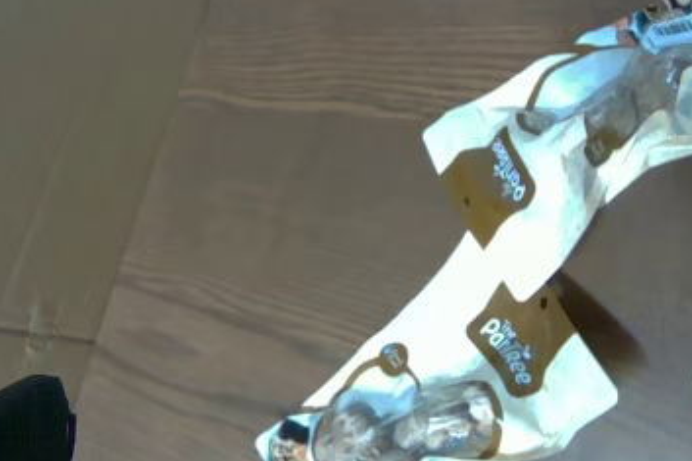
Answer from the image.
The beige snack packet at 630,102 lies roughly 35cm from the fingertips.
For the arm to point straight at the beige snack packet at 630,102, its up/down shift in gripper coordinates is 5cm down.
